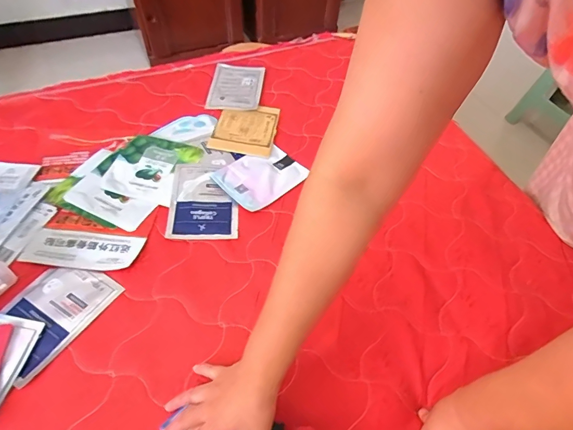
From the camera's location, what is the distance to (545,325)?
1.883 ft

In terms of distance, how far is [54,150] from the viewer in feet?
2.433

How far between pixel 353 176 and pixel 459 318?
376mm

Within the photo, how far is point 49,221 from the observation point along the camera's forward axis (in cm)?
64.5

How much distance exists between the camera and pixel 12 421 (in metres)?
0.474

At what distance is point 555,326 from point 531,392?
13.70 inches

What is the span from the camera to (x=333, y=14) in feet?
5.277

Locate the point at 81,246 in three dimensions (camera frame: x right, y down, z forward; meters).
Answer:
(-0.325, 0.050, 0.621)

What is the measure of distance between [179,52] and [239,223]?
1.136m

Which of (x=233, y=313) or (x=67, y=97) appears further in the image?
(x=67, y=97)

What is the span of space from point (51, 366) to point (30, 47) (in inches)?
62.44

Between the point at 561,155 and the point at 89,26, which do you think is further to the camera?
the point at 89,26

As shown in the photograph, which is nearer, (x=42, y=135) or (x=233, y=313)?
(x=233, y=313)

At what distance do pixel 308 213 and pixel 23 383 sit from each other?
0.435m

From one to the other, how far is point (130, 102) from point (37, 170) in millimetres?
232

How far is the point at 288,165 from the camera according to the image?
2.447 feet

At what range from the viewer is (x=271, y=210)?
67.4 cm

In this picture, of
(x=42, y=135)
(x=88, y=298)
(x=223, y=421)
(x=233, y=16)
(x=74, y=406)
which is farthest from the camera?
(x=233, y=16)

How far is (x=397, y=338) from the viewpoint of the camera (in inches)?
22.41

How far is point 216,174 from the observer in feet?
2.339

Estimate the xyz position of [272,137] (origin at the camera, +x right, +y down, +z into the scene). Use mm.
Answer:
(-28, -161, 786)

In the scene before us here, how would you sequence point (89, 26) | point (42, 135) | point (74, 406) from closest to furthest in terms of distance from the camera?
point (74, 406), point (42, 135), point (89, 26)

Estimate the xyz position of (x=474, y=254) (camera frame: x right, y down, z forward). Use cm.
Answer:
(32.5, 6.8, 63.2)
